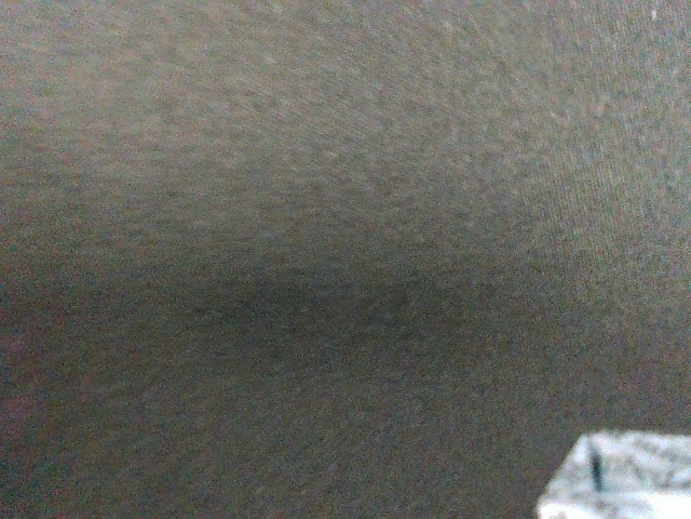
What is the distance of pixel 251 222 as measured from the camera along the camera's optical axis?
0.338 feet

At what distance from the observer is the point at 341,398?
10.3 cm

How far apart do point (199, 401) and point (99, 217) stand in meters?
0.033

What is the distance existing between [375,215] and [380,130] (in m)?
0.013

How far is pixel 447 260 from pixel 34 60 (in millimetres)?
71

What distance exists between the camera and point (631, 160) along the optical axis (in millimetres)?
102

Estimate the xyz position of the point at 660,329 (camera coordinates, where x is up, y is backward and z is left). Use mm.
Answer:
(-11, -102, -48)

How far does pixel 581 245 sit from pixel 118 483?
0.081 meters

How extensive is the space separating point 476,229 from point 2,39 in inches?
3.13

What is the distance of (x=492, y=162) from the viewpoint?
10.3cm

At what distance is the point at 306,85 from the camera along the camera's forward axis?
0.337ft

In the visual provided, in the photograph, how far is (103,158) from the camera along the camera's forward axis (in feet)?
0.338

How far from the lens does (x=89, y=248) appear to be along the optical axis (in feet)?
0.339

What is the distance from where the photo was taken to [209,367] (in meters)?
0.103

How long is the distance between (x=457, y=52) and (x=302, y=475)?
0.070m

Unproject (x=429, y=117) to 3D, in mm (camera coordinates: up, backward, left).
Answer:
(22, -103, -13)

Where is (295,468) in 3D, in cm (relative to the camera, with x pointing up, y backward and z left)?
(-3.3, -10.3, 0.8)

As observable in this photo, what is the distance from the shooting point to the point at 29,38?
0.338 ft
